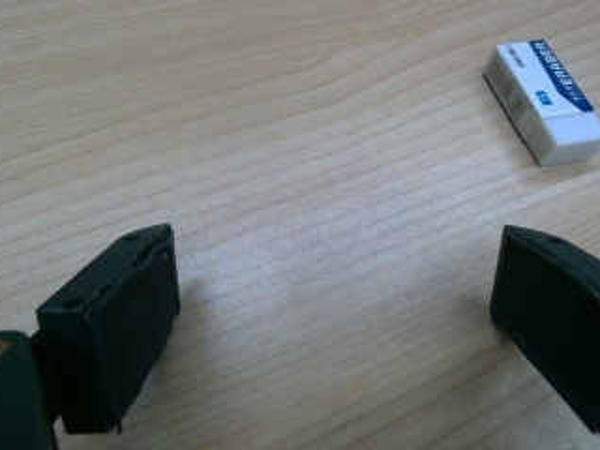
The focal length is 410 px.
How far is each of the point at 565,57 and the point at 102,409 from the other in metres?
0.18

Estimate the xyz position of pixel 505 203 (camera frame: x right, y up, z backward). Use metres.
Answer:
(0.059, 0.006, -0.117)

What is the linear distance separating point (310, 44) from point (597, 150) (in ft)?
0.33

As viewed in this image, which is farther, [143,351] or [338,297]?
[338,297]

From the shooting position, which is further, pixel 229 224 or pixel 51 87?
pixel 51 87

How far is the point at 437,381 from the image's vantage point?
0.307ft

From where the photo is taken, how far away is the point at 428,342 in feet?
0.32

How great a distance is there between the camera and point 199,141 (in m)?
0.13

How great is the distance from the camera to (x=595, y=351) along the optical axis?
0.06 m

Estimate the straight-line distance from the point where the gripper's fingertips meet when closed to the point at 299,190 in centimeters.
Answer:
2.0

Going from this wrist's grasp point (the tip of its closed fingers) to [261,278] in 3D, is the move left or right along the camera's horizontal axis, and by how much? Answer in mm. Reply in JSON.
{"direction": "left", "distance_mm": 18}

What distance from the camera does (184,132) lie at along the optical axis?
12.8 centimetres

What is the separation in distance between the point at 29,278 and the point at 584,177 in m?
0.16

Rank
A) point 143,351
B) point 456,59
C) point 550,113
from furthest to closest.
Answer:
point 456,59 → point 550,113 → point 143,351

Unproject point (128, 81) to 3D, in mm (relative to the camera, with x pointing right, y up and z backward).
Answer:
(-59, 49, -139)

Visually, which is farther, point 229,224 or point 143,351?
point 229,224

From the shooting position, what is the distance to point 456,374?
9.4 cm

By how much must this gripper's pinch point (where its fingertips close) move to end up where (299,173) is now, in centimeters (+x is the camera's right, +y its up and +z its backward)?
(-0.8, 2.3, -0.8)

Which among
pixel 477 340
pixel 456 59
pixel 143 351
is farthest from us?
pixel 456 59

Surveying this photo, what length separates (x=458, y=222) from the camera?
114mm

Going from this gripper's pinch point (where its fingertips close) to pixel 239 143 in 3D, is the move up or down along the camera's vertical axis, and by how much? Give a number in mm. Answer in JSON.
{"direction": "up", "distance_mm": 33}

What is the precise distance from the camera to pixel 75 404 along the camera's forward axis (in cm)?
6.3

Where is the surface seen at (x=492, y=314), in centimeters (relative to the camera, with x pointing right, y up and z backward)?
(4.7, -2.2, -10.0)

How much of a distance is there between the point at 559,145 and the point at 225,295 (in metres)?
0.10

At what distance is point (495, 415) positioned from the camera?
0.09 m

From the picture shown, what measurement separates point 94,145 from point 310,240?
0.244 ft

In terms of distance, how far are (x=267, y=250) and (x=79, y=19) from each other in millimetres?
124
